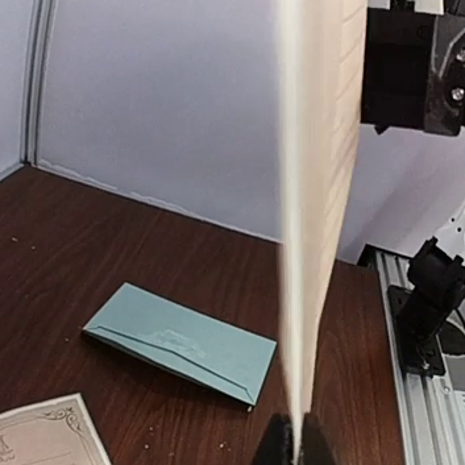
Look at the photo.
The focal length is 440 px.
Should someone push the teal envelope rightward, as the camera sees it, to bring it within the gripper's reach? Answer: yes
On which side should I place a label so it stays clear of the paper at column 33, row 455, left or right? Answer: right
